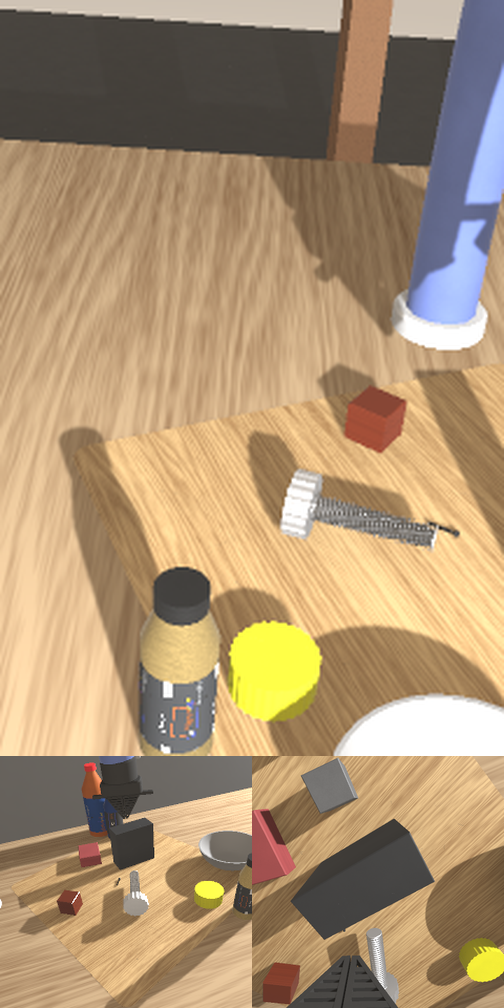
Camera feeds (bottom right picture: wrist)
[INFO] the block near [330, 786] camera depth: 6.3 in.
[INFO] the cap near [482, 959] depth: 10.2 in.
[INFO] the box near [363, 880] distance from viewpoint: 5.4 in.
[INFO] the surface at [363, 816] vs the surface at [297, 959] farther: The surface at [297, 959].
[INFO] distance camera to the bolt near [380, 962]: 9.8 in.
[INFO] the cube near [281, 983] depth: 10.1 in.
